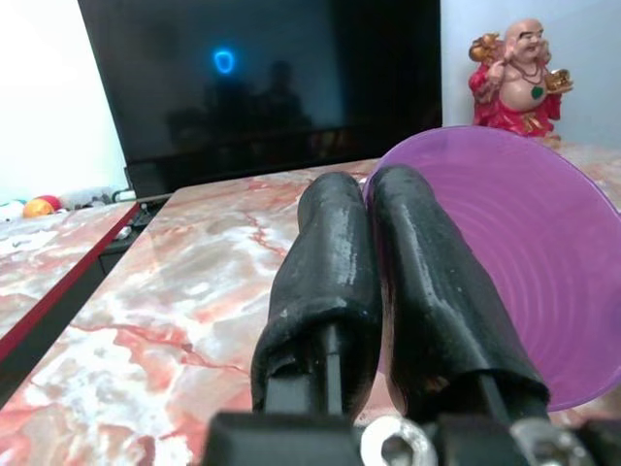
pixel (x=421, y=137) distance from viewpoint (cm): 11.6
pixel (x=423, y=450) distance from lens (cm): 5.2
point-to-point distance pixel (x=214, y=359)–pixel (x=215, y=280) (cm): 15.5
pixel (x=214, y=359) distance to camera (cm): 32.4
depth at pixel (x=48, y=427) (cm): 27.4
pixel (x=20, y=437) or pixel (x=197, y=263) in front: pixel (x=20, y=437)
